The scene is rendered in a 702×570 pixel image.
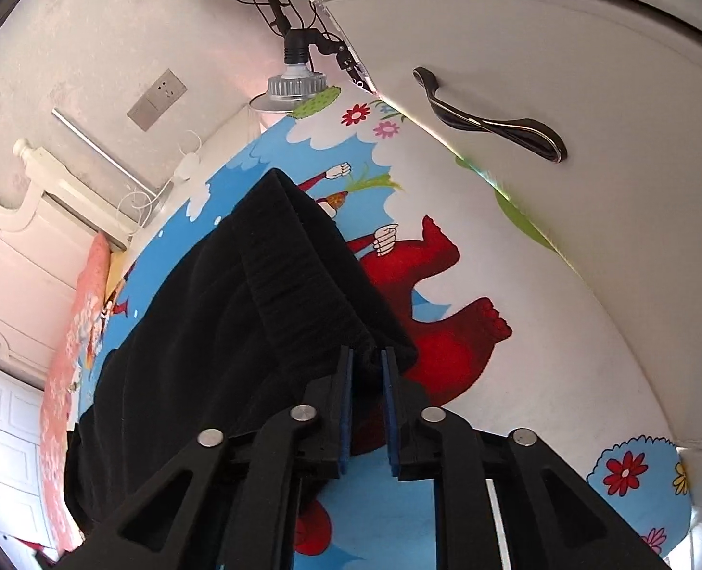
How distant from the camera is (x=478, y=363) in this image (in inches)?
5.11

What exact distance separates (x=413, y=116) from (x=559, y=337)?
22.0 cm

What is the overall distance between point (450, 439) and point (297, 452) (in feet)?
0.12

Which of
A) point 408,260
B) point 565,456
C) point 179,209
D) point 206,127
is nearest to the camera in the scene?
point 565,456

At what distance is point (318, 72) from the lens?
0.44 m

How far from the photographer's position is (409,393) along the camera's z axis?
8.6cm

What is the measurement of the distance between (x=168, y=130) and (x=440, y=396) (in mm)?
856

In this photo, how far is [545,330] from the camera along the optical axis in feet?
0.39

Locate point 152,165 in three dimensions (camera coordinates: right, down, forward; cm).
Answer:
(-56.9, -33.8, 65.8)

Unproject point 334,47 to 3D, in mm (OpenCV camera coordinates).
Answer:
(-34, -408, 390)

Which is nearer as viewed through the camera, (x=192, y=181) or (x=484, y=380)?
(x=484, y=380)

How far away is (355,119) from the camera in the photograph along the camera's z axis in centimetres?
27.7

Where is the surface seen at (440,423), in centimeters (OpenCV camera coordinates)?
(2.3, 3.7, 7.1)

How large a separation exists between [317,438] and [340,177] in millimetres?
215

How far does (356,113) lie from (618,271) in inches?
11.27

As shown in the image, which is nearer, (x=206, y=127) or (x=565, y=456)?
(x=565, y=456)

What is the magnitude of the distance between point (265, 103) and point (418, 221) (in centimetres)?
41.3

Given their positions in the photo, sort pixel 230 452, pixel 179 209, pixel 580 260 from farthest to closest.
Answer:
pixel 179 209 → pixel 580 260 → pixel 230 452

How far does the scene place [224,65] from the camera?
540 millimetres

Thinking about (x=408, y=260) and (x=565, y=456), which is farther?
(x=408, y=260)

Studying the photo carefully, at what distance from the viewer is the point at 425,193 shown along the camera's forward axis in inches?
7.47

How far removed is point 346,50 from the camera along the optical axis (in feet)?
1.29

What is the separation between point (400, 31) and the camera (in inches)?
5.17
